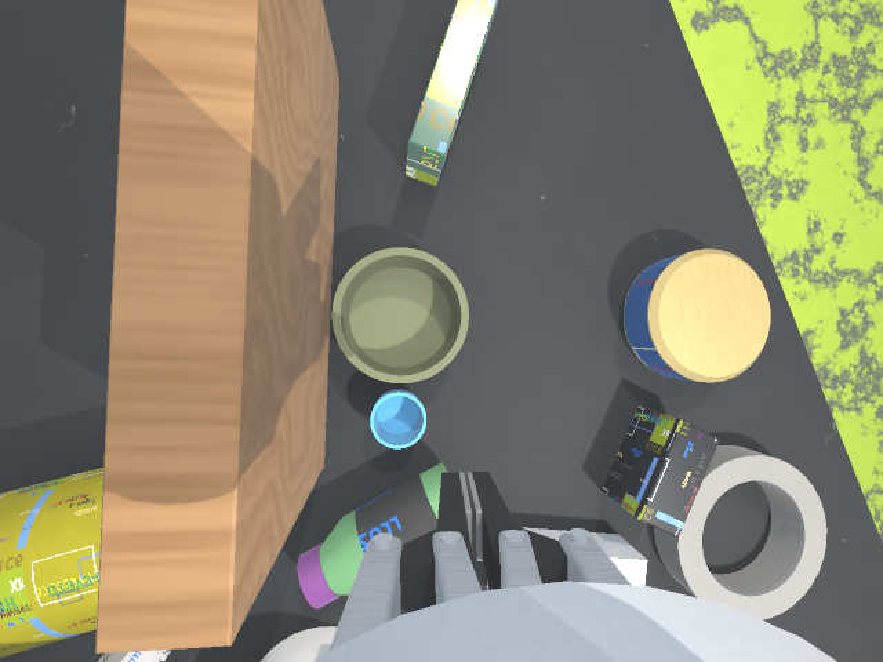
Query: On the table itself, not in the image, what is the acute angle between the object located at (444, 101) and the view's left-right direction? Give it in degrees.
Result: 72
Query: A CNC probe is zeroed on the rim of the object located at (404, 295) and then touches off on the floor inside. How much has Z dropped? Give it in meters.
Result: 0.027
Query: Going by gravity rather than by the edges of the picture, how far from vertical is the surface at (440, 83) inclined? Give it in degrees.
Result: 90
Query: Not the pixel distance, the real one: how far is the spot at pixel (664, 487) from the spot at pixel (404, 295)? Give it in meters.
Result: 0.193
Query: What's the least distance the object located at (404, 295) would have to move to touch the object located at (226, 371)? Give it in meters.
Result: 0.006
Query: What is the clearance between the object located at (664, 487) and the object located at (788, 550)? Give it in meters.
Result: 0.013
